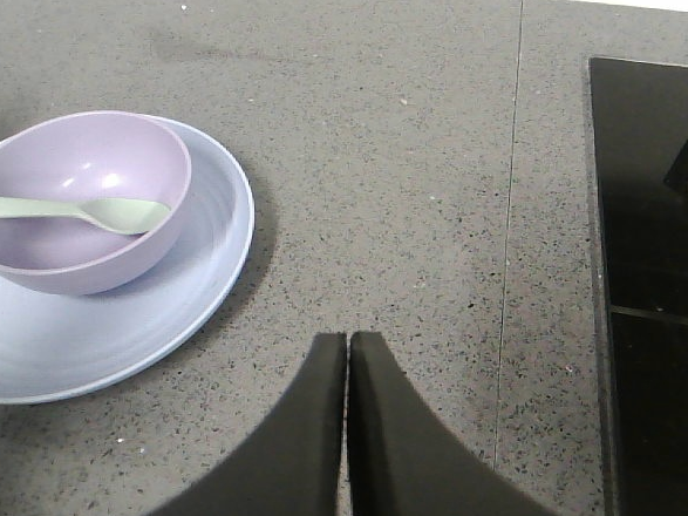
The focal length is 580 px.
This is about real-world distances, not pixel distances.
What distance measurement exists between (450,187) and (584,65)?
0.672 ft

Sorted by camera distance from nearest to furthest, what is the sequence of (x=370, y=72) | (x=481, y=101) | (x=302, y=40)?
(x=481, y=101)
(x=370, y=72)
(x=302, y=40)

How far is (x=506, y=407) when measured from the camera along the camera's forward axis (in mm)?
321

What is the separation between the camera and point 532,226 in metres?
0.399

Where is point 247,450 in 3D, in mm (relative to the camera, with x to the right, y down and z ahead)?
(-12, 25, 76)

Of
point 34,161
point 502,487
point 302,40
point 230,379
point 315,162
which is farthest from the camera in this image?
point 302,40

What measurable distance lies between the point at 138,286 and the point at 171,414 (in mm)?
88

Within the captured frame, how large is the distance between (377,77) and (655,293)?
287mm

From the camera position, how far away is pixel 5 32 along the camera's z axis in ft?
1.904

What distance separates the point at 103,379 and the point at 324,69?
1.094 feet

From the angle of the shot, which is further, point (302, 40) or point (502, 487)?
point (302, 40)

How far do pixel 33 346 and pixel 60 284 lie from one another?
51 mm

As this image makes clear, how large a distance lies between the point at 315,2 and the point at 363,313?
38.4 centimetres

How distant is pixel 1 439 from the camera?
0.319 m

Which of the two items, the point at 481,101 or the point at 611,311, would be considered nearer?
the point at 611,311

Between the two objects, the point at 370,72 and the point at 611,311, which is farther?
the point at 370,72

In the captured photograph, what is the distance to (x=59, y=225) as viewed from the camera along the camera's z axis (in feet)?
1.291

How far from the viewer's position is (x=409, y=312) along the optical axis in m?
0.359

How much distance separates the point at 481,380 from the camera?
13.02 inches

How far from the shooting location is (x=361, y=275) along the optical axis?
1.240 ft

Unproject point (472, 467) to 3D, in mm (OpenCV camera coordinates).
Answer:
(16, 26, 73)

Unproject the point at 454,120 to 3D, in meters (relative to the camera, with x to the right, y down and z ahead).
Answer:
(0.091, -0.114, 0.472)

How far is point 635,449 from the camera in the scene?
0.991 feet
